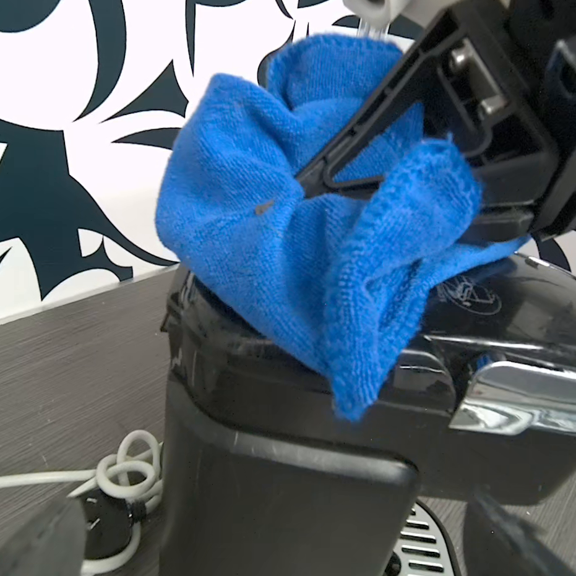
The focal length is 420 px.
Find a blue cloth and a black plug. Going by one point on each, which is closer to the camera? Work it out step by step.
Blue cloth: at (328, 268), depth ≈ 12.4 cm
Black plug: at (109, 513), depth ≈ 28.6 cm
Compare the depths: 12.4 < 28.6
Closer: blue cloth
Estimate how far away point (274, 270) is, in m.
0.126
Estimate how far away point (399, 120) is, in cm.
15.4
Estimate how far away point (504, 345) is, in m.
0.148
